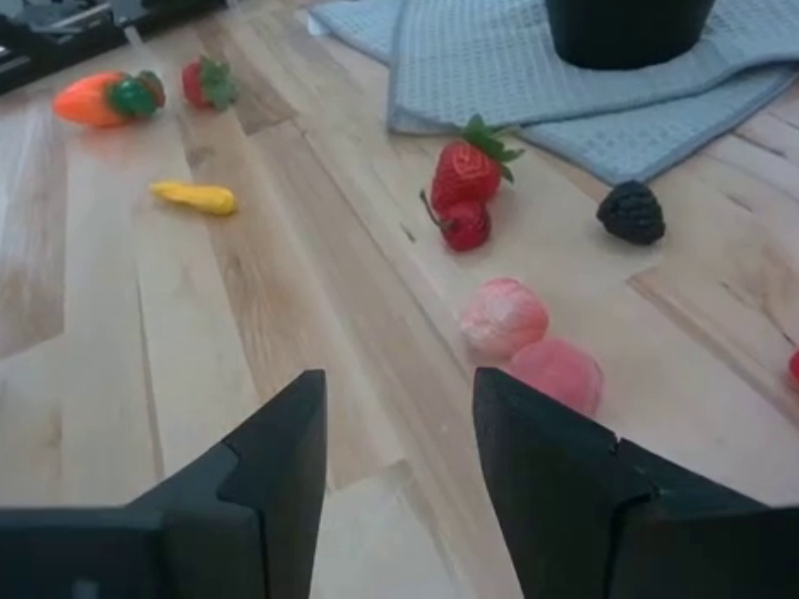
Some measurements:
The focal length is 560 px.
If this photo were printed on thin paper and viewed from the printed side, on which side would the dark berry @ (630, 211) be: left or right? right
If you removed whichever of the dark berry or the large strawberry @ (470, 172) is further left in the image, which would remain? the dark berry
